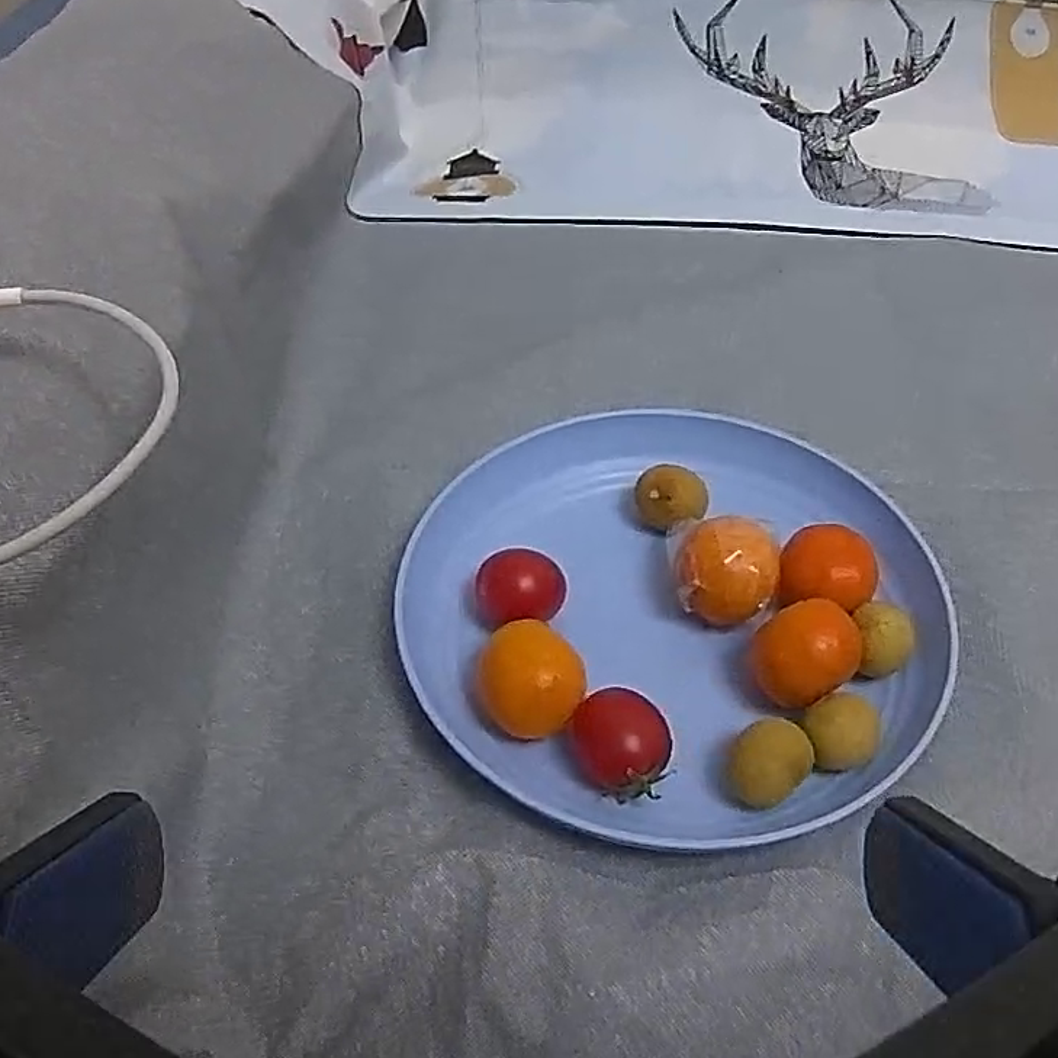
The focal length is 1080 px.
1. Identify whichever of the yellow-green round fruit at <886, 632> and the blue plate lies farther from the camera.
the blue plate
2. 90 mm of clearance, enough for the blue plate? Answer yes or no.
no
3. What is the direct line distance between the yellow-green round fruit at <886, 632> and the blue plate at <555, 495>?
139 mm
